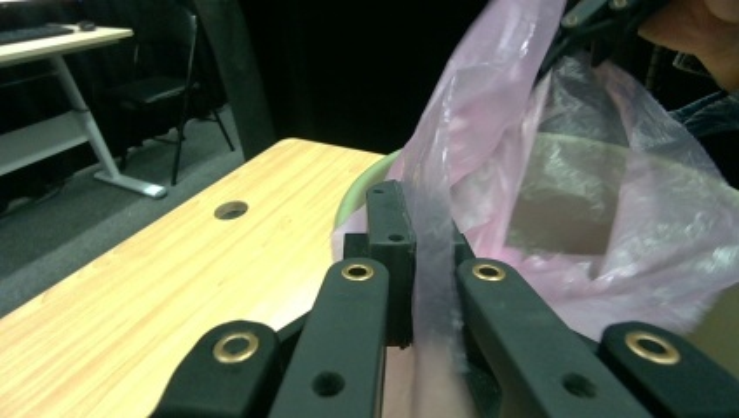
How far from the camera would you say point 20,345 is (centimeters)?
37.2
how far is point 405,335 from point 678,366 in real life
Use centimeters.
5.1
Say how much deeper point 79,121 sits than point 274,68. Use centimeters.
25.8
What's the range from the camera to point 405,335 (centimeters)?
9.0
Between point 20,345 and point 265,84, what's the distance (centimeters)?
131.6
